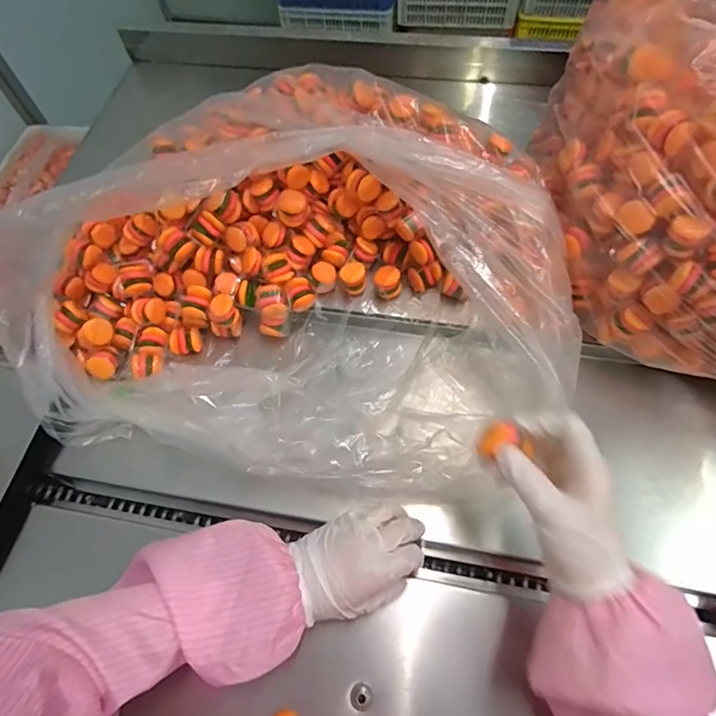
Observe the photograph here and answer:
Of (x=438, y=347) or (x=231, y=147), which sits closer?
(x=231, y=147)

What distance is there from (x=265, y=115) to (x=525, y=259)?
34.8 cm

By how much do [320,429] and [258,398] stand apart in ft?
0.22

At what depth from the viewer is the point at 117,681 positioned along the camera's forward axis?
1.013 feet

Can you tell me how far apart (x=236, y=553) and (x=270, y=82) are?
1.660 feet

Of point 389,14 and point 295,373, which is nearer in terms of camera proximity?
point 295,373

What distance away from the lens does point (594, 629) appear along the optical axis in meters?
0.27

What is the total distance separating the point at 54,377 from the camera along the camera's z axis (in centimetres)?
47.7

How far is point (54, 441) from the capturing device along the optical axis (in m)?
0.50

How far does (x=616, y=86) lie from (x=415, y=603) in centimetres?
50.9

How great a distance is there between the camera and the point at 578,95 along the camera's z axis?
0.48 m

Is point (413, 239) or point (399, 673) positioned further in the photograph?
point (413, 239)

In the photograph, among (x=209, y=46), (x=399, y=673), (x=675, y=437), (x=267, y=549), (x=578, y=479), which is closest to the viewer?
(x=578, y=479)

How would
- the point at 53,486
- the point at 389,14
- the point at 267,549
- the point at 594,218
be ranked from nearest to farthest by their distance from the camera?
the point at 267,549 → the point at 594,218 → the point at 53,486 → the point at 389,14

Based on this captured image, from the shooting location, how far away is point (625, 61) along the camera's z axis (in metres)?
0.42

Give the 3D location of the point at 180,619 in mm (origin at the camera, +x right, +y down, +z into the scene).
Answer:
(-128, 187, 328)

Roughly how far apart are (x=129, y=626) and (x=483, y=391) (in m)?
0.39

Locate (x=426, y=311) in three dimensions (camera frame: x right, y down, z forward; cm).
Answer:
(7.9, -5.3, 54.3)

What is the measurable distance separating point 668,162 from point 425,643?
1.525 feet

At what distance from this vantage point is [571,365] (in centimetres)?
46.2

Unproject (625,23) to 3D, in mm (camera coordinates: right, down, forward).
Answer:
(242, -303, 427)

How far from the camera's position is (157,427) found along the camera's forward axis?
0.47 meters

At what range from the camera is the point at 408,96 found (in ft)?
1.61
